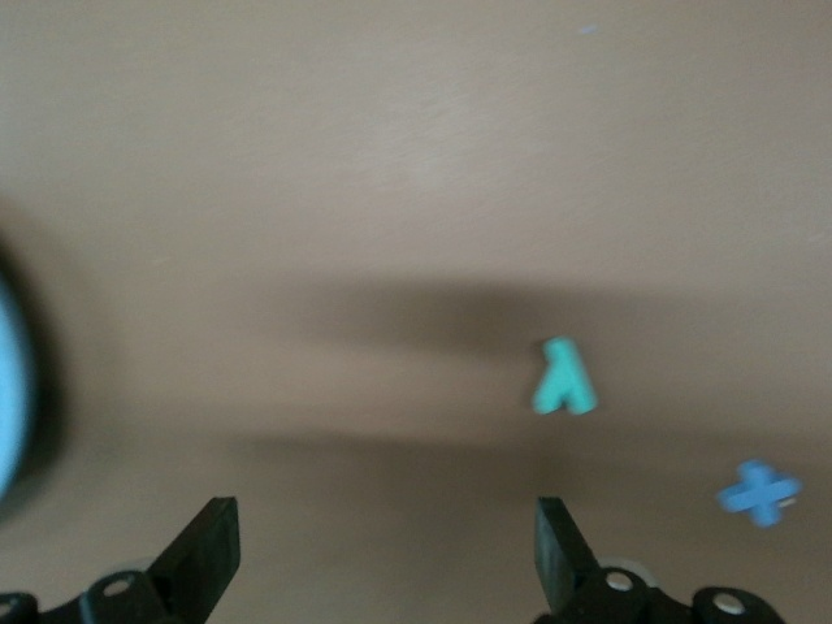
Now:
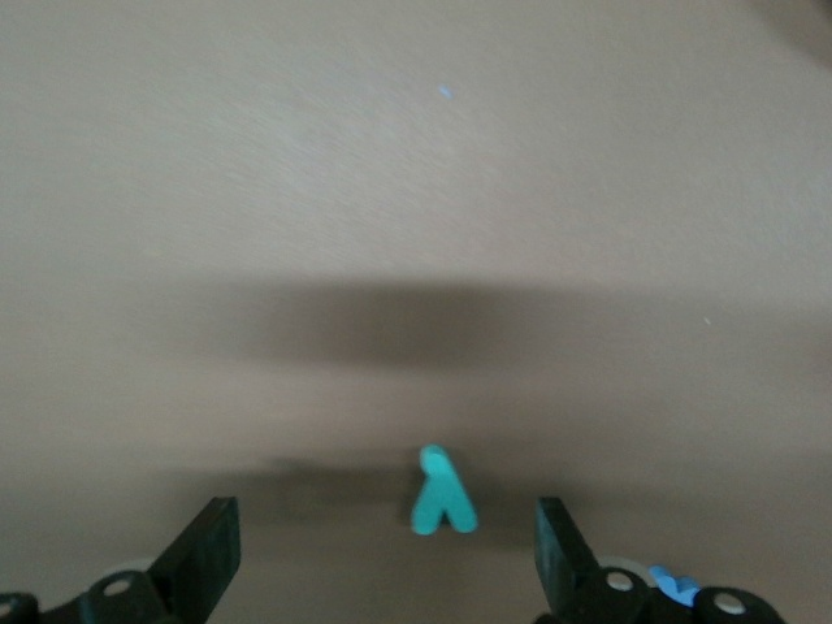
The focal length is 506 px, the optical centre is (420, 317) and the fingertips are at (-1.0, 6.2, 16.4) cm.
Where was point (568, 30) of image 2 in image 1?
out of view
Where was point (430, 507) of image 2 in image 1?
[550, 391]
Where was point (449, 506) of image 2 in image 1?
[568, 391]
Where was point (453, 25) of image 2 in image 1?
out of view
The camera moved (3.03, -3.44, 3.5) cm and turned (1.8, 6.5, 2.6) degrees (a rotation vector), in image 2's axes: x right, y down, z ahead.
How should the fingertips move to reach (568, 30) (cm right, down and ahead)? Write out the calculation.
Same point in image 1: out of view, so can't triangulate
Depth ≈ 17.0 cm
Right of the camera ≈ 5.1 cm
Down from the camera ≈ -9.8 cm
From the fingertips = (right, down, depth) - fingertips = (5.1, -9.8, 17.0) - (-1.0, 6.2, 16.4) = (6.1, -16.0, 0.6) cm
Would the fingertips close on that exact spot? no
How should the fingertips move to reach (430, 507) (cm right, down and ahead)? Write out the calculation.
Same point in image 1: (550, 391)
Lens distortion: small
Without the rotation = (550, 391) rotated by (-1.8, -6.5, -2.6) degrees = (494, 401)
Disparity in y = 401 - 507 = -106 px
Pixels from centre = 401 - 317 = 84 px
Depth = (focal length · move down - pixels from centre · move ahead) / disparity = (506 · (-3.44) - 84 · 3.5) / (-106) = (-1740.64 - 294) / (-106) = -2034.64 / (-106) = 19.2 cm
Right of the camera = (x - centre x) · depth / focal length = (430 - 420) · 19.2 / 506 = 0.4 cm
Down from the camera = (y - centre y) · depth / focal length = (507 - 317) · 19.2 / 506 = 7.2 cm
From the fingertips = (right, down, depth) - fingertips = (0.4, 7.2, 19.2) - (-1.0, 6.2, 16.4) = (1.4, 1.0, 2.8) cm
Would the fingertips close on that exact spot? no
